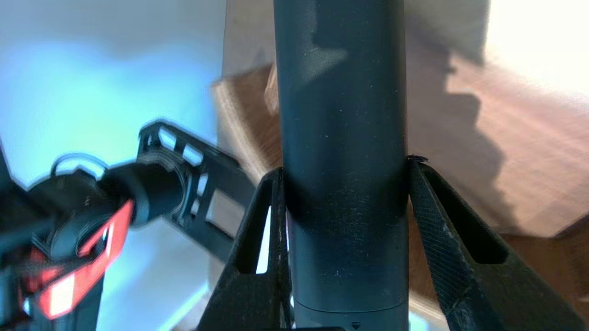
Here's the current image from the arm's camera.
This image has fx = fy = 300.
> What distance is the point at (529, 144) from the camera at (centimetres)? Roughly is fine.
22 cm
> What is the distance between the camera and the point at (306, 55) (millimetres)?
98 mm
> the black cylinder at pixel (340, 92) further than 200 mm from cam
no
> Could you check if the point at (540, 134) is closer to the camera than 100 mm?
no
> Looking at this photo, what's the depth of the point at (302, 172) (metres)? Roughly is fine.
0.10 m
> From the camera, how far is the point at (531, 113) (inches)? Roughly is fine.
8 in
